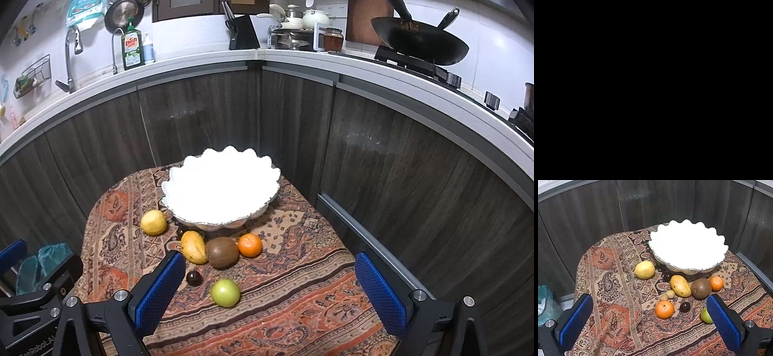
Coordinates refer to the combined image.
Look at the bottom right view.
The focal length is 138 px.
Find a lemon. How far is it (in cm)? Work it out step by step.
Location: (644, 270)
Opposite edges: (634, 269), (655, 269)
Span in pixels = 655 − 634 = 21 px
Real span ≈ 6.4 cm
Depth = focal length × real span / span in pixels = 138 × 6.4 / 21 = 42.1 cm
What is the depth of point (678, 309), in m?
0.346
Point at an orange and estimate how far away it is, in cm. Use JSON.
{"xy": [664, 309], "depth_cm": 31.7}
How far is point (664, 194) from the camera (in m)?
0.696
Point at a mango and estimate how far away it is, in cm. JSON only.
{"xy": [680, 285], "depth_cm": 37.1}
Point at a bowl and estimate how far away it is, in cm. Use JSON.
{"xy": [687, 246], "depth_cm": 53.9}
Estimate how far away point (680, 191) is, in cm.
71.8
